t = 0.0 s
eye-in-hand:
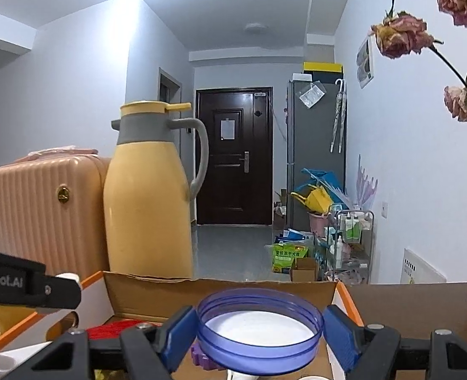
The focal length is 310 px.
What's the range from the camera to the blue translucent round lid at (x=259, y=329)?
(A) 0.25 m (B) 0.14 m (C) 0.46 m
(B) 0.14 m
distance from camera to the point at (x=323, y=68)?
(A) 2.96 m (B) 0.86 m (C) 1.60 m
(A) 2.96 m
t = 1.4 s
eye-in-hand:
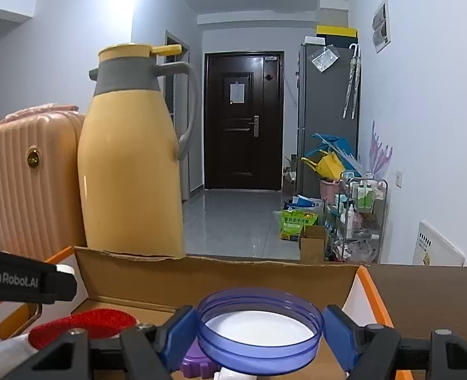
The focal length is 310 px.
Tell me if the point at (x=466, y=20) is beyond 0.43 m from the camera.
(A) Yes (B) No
(A) Yes
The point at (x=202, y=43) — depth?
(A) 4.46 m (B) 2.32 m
(A) 4.46 m
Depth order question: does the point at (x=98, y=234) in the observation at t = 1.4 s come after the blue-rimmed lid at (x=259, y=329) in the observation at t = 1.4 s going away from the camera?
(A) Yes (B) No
(A) Yes
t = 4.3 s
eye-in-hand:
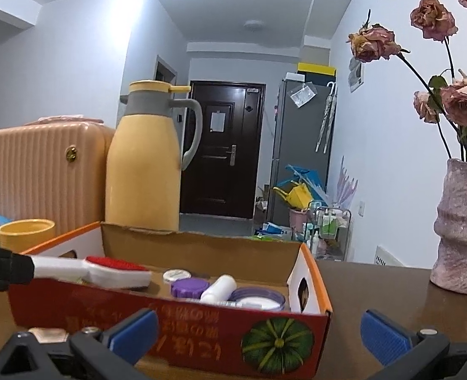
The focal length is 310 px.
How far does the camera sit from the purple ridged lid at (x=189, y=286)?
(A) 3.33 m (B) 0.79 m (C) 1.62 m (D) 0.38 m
(D) 0.38 m
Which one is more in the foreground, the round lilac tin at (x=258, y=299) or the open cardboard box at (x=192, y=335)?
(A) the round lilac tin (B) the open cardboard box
(B) the open cardboard box
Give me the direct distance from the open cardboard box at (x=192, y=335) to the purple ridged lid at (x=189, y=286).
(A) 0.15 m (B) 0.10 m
(A) 0.15 m
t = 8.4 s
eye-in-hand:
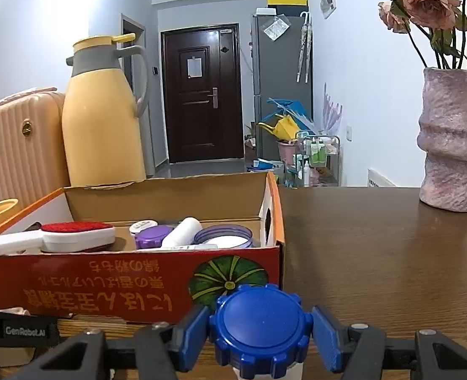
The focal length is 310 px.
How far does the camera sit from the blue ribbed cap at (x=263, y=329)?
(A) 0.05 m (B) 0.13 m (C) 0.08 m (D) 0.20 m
(B) 0.13 m
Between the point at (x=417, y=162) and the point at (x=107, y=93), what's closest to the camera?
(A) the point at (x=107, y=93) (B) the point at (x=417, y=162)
(A) the point at (x=107, y=93)
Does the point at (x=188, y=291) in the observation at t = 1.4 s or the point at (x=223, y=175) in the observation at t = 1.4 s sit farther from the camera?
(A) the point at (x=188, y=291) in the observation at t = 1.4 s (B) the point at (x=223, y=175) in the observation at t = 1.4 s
(B) the point at (x=223, y=175) in the observation at t = 1.4 s
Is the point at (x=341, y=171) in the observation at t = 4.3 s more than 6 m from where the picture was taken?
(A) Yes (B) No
(B) No
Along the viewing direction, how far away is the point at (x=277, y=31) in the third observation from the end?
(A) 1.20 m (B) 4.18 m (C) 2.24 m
(B) 4.18 m
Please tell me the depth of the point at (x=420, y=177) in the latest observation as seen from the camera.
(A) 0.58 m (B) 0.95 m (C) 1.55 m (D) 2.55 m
(B) 0.95 m
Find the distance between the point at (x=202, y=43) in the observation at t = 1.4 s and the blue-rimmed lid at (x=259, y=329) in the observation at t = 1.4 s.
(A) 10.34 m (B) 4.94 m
(B) 4.94 m
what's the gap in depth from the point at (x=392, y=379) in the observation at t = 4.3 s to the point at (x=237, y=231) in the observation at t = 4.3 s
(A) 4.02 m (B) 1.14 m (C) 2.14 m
(A) 4.02 m
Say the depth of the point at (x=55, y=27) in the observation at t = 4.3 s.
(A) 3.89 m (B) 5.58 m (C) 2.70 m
(C) 2.70 m
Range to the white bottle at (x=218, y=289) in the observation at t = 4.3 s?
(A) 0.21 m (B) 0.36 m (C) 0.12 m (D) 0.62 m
(B) 0.36 m
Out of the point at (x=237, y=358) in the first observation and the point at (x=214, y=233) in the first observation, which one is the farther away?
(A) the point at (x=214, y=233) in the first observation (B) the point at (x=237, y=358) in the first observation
(A) the point at (x=214, y=233) in the first observation
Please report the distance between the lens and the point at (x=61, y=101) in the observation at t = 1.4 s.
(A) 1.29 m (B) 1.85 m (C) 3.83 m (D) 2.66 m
(D) 2.66 m
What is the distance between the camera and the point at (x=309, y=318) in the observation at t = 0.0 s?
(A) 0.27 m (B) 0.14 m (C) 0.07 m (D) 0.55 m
(B) 0.14 m
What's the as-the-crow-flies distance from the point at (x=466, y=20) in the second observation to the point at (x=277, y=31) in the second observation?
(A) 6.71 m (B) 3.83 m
(B) 3.83 m
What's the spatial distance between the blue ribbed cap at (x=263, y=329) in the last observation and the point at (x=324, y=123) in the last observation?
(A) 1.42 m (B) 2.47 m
(B) 2.47 m
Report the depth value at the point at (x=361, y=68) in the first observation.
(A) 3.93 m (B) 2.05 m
(B) 2.05 m
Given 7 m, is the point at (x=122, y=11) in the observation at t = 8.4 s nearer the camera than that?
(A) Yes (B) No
(A) Yes
